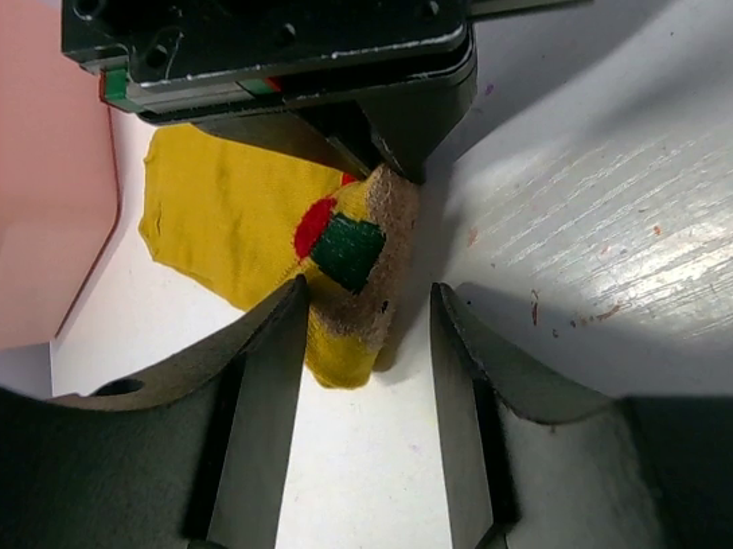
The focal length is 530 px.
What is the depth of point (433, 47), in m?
0.07
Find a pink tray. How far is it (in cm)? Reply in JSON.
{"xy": [39, 198], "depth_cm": 36.3}
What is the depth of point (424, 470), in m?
0.16
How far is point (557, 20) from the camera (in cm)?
13.4
